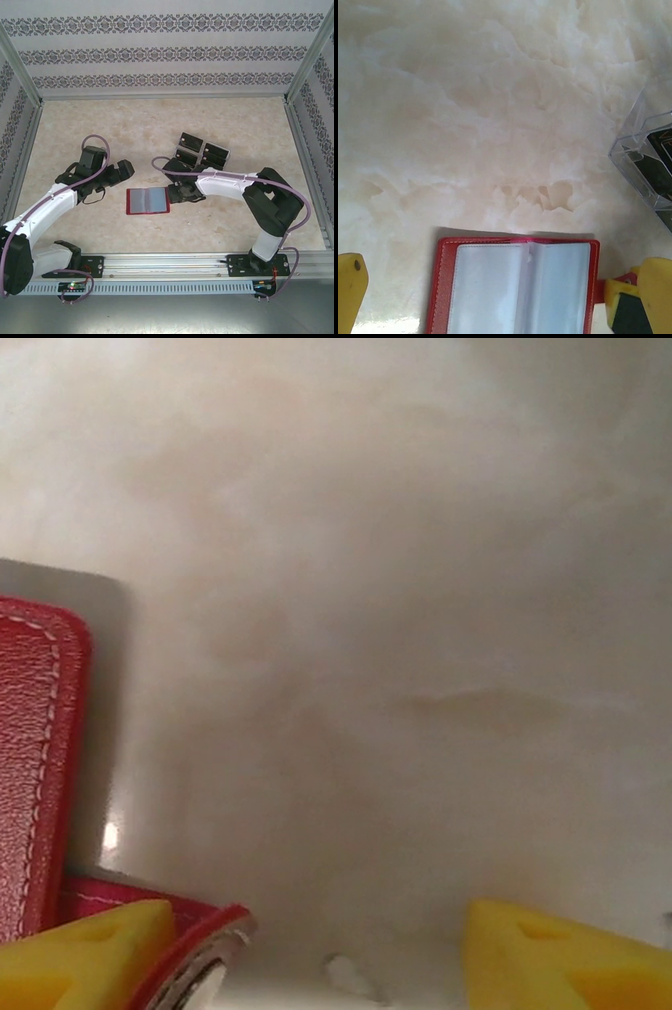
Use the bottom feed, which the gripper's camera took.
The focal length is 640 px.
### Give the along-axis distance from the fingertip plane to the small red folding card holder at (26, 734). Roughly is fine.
1 cm

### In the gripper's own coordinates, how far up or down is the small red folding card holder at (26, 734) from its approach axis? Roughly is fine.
3 cm up

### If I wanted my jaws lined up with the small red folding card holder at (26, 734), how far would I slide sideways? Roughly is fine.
4 cm to the left

